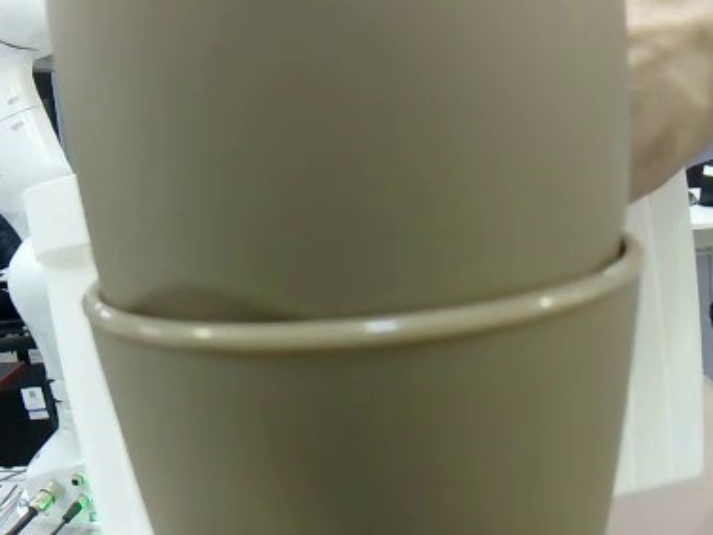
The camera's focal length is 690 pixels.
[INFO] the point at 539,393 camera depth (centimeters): 7
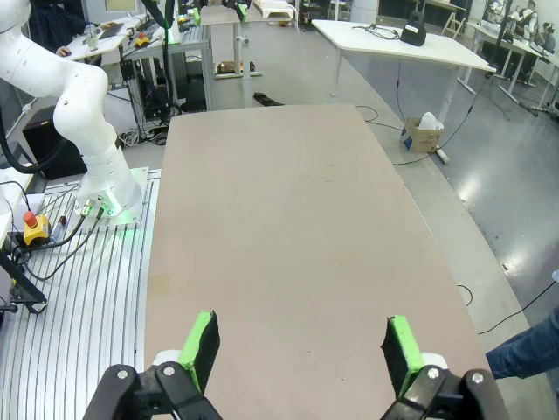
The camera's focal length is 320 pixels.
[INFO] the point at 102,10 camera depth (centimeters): 234
